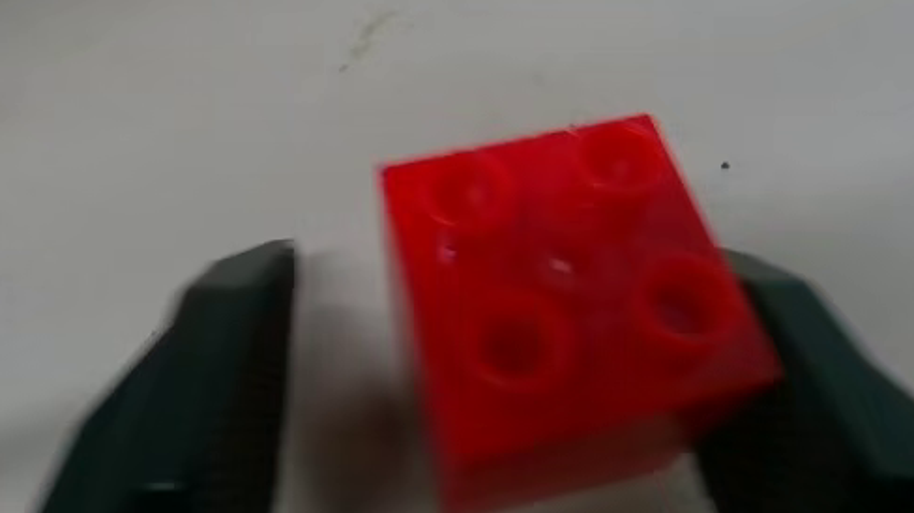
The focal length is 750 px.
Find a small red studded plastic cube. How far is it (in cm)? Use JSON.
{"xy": [587, 332], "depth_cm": 6.9}
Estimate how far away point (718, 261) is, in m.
0.073
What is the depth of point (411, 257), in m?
0.071
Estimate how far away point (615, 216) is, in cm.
7.4
